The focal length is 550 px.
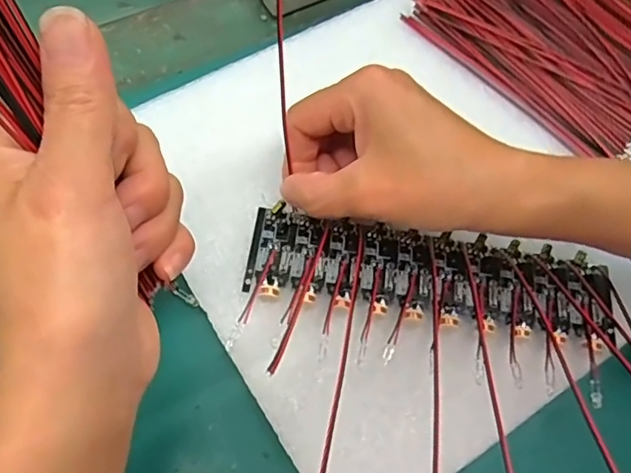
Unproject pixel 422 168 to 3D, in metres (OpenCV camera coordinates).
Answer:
(0.039, -0.025, 0.200)

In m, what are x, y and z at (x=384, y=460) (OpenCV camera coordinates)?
(0.028, 0.090, 0.222)

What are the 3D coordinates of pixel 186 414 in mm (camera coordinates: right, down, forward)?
(-55, 76, 231)

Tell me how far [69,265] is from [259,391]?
0.120 metres

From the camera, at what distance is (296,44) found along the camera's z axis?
29.5 cm

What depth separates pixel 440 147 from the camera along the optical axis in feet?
0.651

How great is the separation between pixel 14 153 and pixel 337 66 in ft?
0.622

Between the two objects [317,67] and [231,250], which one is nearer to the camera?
[231,250]

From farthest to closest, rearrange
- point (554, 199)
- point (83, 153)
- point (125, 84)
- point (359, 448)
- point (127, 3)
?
point (127, 3)
point (125, 84)
point (359, 448)
point (554, 199)
point (83, 153)

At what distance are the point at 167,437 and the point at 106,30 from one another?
22.0 cm

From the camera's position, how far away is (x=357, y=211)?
0.213 metres

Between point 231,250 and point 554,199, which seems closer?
point 554,199

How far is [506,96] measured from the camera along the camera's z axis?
293mm

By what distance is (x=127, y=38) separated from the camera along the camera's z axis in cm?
29.9

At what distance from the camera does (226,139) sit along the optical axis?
0.268 meters

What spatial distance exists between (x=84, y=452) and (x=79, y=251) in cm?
5.1

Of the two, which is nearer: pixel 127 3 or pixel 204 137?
pixel 204 137

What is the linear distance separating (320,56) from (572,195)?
0.156 meters

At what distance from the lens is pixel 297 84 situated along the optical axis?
0.285 metres

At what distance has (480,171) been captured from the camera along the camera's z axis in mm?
197

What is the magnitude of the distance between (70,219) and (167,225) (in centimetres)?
4.5

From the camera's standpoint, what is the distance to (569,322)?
24.7 centimetres

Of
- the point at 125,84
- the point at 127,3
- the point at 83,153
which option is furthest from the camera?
the point at 127,3
